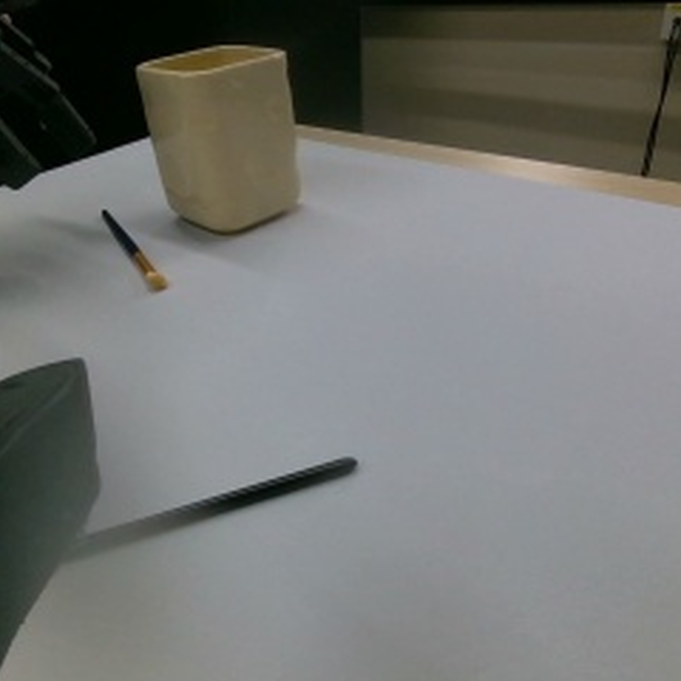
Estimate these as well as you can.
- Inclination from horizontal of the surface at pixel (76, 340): 0°
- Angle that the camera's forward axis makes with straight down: 56°
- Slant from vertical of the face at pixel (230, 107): 0°
